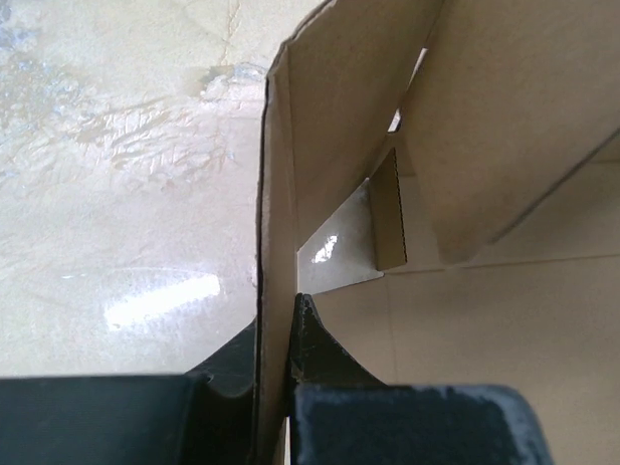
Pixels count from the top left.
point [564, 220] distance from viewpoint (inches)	9.3
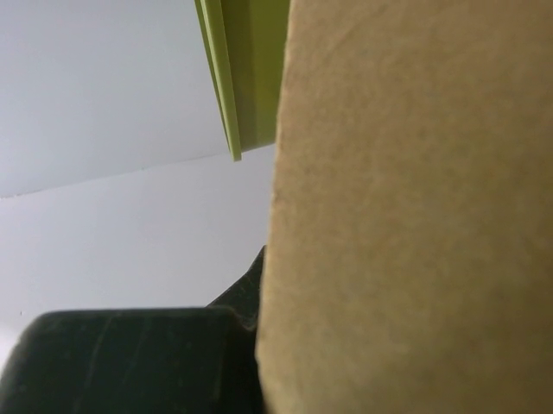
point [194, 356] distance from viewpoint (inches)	1.2
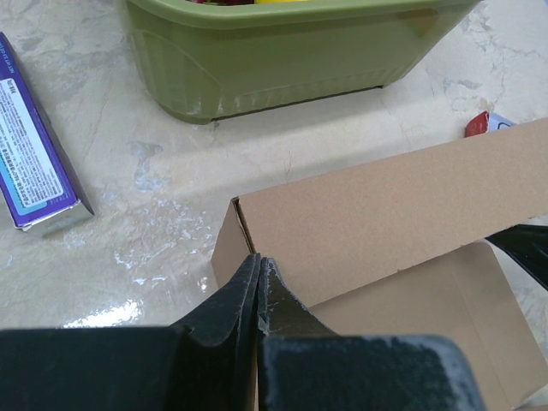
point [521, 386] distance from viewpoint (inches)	14.0
